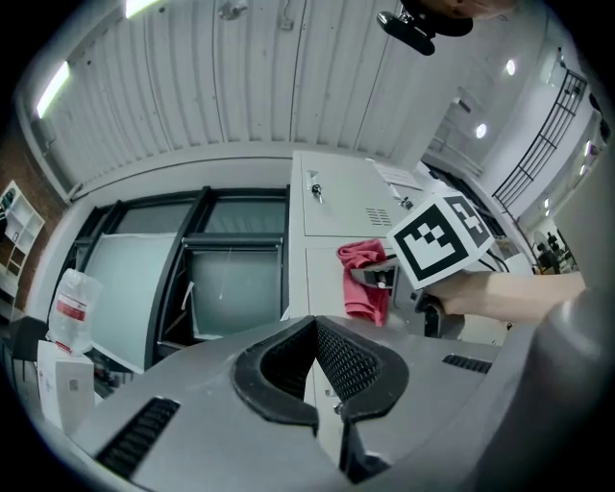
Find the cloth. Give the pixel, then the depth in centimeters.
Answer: (361, 303), 21.0 centimetres
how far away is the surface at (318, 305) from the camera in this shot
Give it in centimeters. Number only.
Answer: 22.7
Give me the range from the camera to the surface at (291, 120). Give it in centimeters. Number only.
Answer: 116.0
